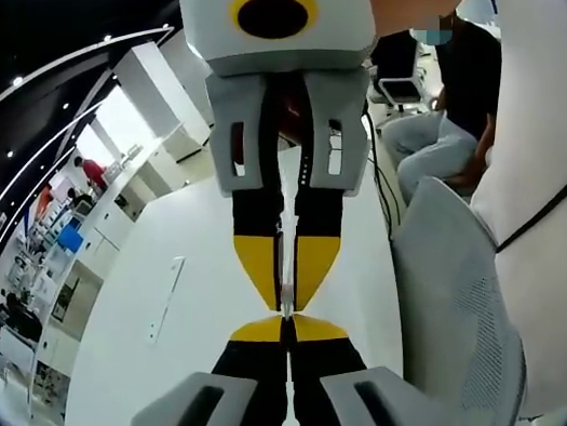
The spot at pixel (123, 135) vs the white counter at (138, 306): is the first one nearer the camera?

No

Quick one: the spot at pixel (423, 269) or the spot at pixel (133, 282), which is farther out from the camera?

The spot at pixel (133, 282)

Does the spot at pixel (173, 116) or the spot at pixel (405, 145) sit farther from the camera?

The spot at pixel (173, 116)

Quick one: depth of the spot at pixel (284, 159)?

~791 mm

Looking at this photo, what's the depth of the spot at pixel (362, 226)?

~461 mm

